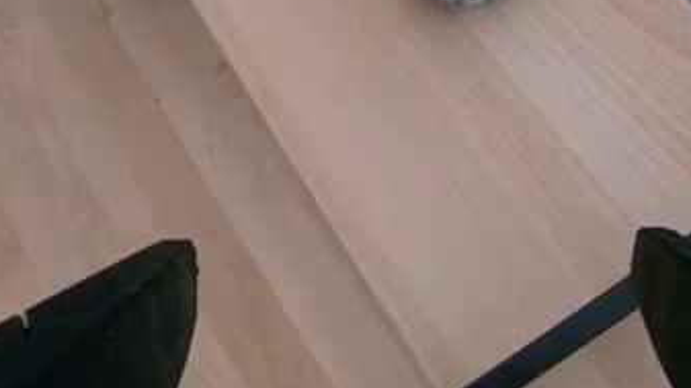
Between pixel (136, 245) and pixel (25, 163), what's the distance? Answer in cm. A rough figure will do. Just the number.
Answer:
12
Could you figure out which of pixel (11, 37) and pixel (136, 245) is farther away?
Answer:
pixel (11, 37)
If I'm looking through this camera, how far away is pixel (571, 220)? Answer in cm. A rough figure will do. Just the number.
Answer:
28
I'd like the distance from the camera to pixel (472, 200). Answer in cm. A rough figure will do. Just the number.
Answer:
29
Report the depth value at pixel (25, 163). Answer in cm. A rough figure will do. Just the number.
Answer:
52
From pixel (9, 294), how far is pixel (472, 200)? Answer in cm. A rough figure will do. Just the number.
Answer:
37
